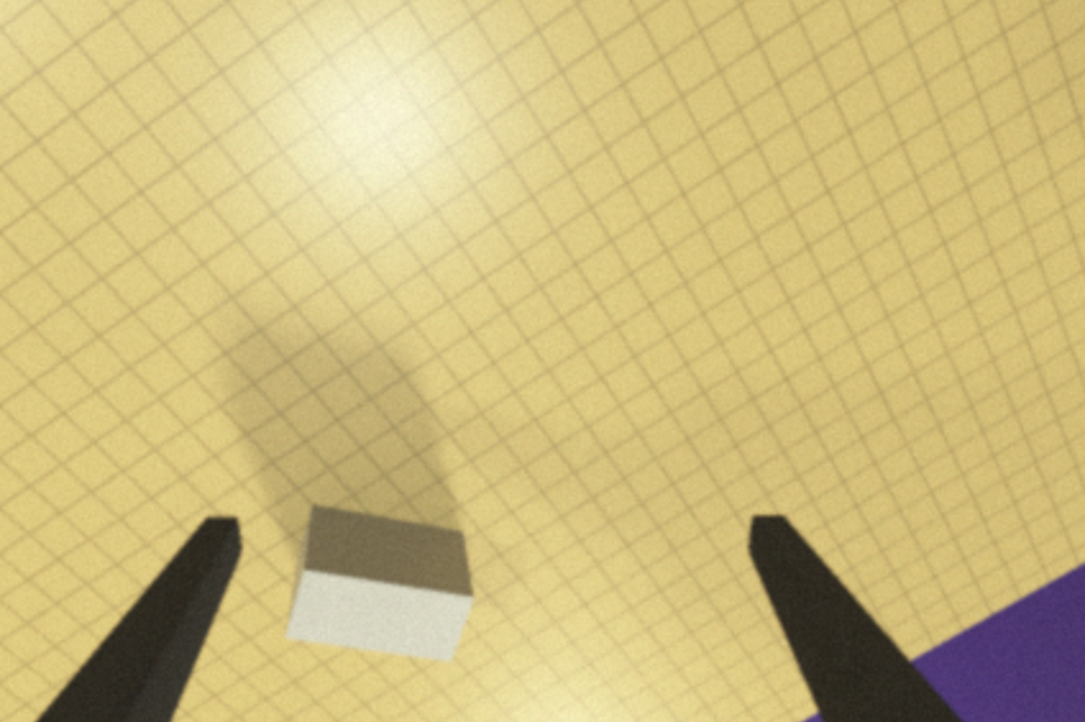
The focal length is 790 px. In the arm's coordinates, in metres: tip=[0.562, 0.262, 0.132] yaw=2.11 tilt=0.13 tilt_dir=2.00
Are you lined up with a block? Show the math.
Block: pixel (380, 585)
Where the gripper would land: (456, 364)
Offset right in the image ≈ -0.024 m
Offset up in the image ≈ -0.048 m
Image right, in the arm's axes = (cos(yaw), sin(yaw)) = (cos(2.11), sin(2.11)) = (-0.513, 0.858)
Image up, in the arm's axes = (-sin(yaw), cos(yaw)) = (-0.858, -0.513)
Move = offset right · image right + offset up · image up = -0.024 · (-0.513, 0.858) + (-0.048) · (-0.858, -0.513) = (0.053, 0.004) m
Target = tip + move = (0.562, 0.262) + (0.053, 0.004) = (0.615, 0.266) m
Length of the move = √(0.053² + 0.004²) = 0.053 m
Lined up (within 0.02 m)? 0.053 ≥ 0.02, so no
